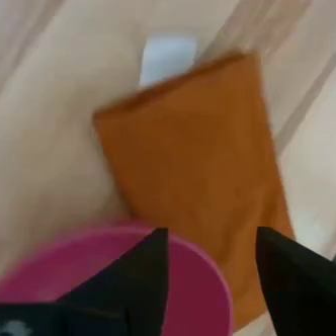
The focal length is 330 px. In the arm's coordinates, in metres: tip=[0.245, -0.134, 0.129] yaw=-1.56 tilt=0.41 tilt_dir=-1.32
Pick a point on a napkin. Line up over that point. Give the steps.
Napkin: pixel (194, 163)
Where the gripper would land: (129, 170)
Gap right in the picture ≈ 0.046 m
Gap up in the picture ≈ 0.002 m
Picture right, in the arm's axes = (cos(yaw), sin(yaw)) = (cos(-1.56), sin(-1.56)) = (0.011, -1.000)
Picture up, in the arm's axes = (-sin(yaw), cos(yaw)) = (1.000, 0.011)
Move = gap right * picture right + gap up * picture up = 0.046 * (0.011, -1.000) + 0.002 * (1.000, 0.011) = (0.003, -0.046) m
New position = tip + move = (0.245, -0.134) + (0.003, -0.046) = (0.248, -0.180) m
Length of the move = sqrt(0.003^2 + (-0.046)^2) = 0.046 m
Already lined up (within 0.02 m)? 0.046 >= 0.02, so no
